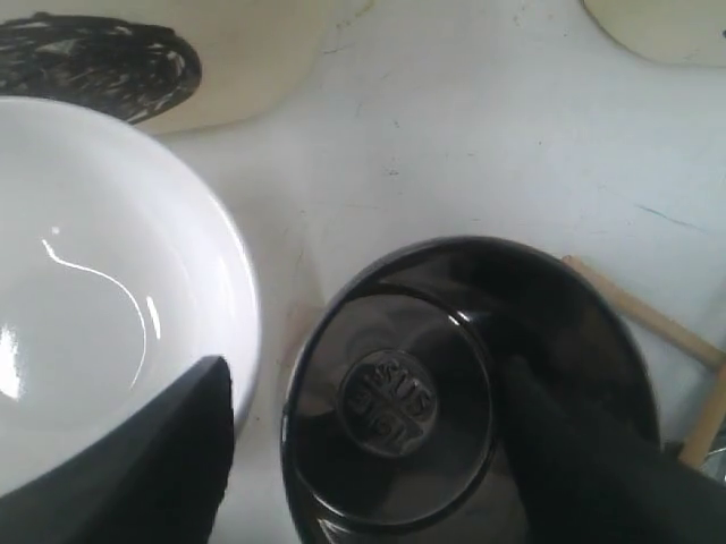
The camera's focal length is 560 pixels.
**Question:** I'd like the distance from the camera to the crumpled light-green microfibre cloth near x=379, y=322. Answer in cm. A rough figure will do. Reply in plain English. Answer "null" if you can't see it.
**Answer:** null

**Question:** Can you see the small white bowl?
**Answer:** Yes

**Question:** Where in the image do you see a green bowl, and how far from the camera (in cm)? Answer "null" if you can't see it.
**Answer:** null

